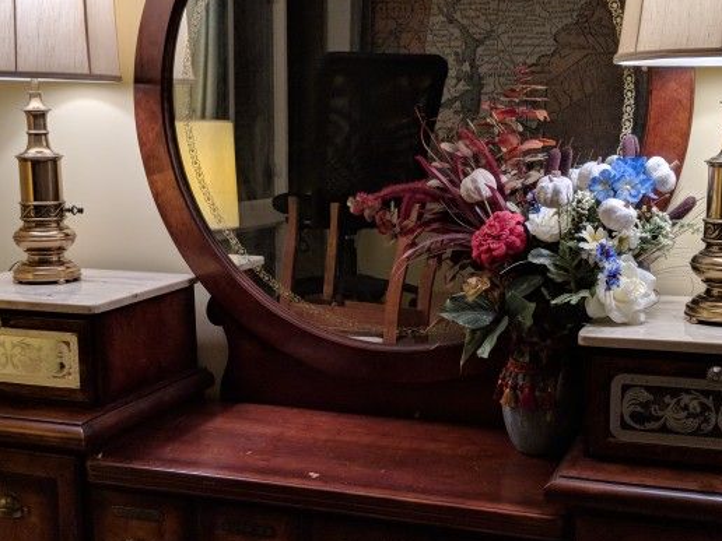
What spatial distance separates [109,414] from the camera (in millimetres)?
1869

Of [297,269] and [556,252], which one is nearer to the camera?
[556,252]

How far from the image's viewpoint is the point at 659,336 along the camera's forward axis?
4.98 feet

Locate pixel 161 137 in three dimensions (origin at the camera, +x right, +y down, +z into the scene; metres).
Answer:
(-0.39, -0.26, 2.18)

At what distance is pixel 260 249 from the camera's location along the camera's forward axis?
2.13m

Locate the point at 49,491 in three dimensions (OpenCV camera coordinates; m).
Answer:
(-0.53, 0.38, 1.87)

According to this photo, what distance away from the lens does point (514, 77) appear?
75.0 inches

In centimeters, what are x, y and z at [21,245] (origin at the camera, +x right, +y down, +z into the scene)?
(-63, -5, 207)

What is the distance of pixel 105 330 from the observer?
74.5 inches

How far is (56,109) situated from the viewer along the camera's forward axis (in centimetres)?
229

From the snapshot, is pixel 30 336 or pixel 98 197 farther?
pixel 98 197

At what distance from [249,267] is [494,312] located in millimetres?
606

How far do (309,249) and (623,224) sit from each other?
0.66 metres

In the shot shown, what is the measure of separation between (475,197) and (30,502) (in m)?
0.92

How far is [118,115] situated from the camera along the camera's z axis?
2.24 metres

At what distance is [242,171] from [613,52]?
28.2 inches

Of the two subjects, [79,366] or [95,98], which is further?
[95,98]

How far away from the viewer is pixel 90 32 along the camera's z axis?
203cm

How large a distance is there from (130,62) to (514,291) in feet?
3.21

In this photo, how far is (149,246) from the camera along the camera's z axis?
7.40ft

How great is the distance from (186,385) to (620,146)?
2.97ft
